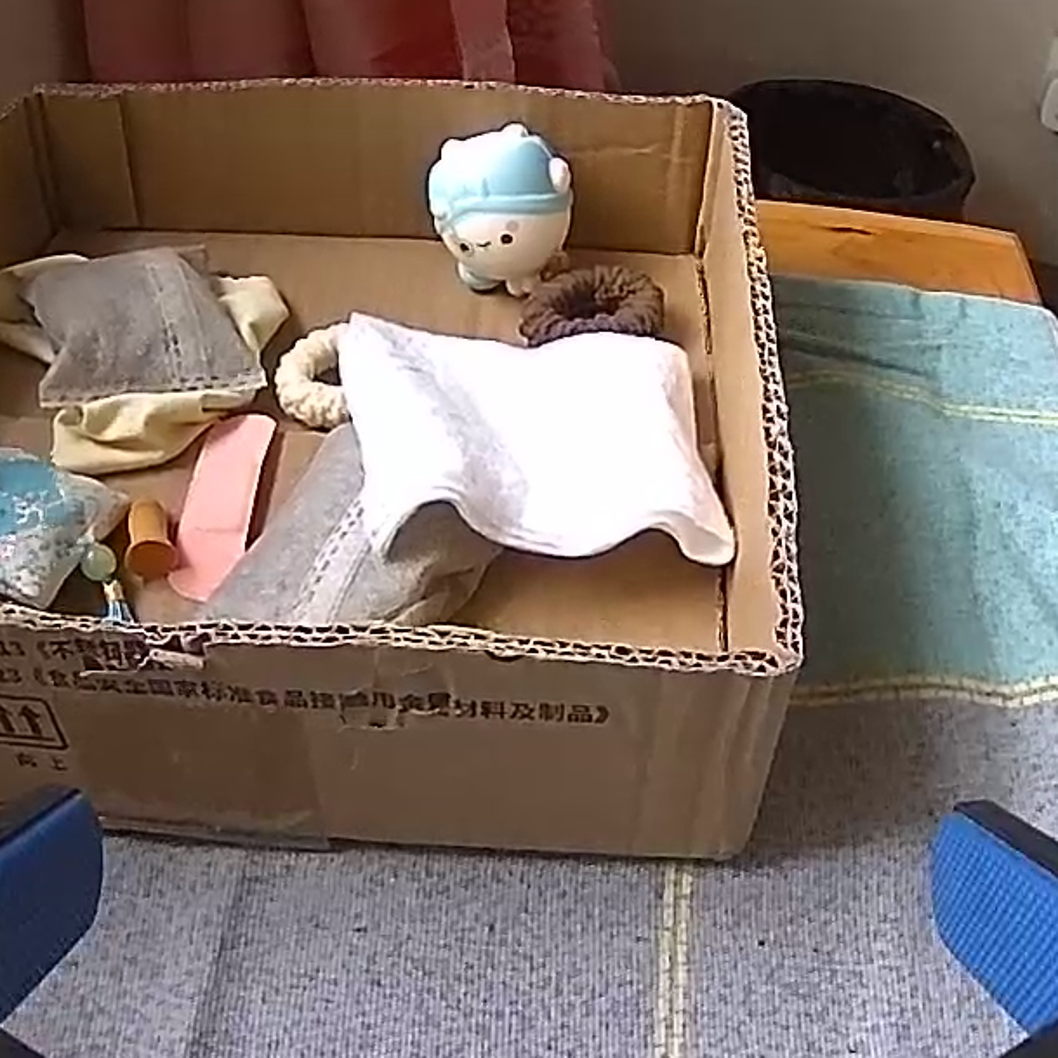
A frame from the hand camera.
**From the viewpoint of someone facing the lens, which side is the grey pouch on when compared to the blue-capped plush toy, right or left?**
right

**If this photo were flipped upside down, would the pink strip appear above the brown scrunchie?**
yes

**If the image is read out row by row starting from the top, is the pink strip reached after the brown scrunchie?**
yes

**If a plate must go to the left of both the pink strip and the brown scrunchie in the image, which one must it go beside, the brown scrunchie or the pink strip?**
the pink strip

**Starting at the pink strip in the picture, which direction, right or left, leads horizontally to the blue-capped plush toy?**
right

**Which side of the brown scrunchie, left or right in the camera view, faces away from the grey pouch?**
right

